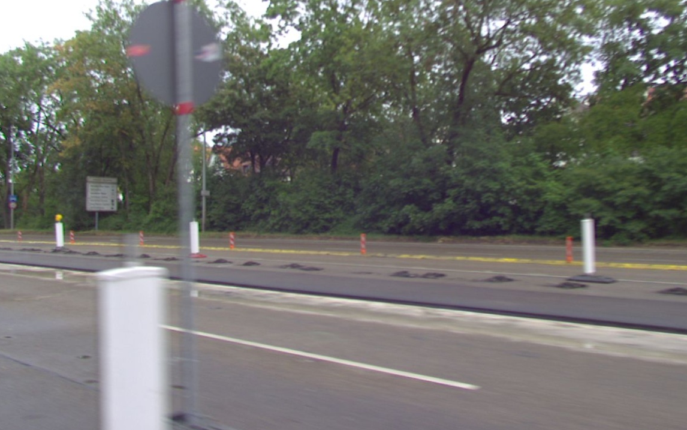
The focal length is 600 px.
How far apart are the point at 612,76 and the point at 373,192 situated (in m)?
12.3

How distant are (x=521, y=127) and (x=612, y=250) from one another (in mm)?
13582

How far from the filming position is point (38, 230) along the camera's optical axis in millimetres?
54809

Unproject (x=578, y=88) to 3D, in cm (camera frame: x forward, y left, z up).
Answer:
(3219, -1266, 661)

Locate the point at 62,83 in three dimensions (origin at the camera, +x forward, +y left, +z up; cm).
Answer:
(4518, 2136, 974)

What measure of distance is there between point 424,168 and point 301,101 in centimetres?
1442

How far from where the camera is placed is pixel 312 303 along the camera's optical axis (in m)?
10.5

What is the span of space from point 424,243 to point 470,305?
58.8ft

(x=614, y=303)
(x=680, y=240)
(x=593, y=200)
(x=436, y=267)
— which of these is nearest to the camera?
(x=614, y=303)

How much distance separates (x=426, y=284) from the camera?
482 inches

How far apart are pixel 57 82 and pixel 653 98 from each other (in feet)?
135

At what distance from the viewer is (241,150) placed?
3535 centimetres

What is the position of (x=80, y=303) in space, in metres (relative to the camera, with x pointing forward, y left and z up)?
(10.47, 4.60, -1.50)

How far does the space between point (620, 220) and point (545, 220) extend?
2880mm

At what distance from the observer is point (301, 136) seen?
39219 mm

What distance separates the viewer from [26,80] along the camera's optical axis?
1789 inches

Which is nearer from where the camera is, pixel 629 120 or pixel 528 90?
pixel 629 120

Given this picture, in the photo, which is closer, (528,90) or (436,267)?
(436,267)

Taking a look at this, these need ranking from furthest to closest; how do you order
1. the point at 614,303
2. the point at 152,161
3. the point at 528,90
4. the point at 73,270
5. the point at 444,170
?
the point at 152,161
the point at 528,90
the point at 444,170
the point at 73,270
the point at 614,303

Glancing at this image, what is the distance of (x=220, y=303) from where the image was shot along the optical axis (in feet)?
33.0

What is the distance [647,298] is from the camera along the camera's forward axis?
971 cm

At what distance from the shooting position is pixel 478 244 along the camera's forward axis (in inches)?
1005

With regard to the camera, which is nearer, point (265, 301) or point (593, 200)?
point (265, 301)
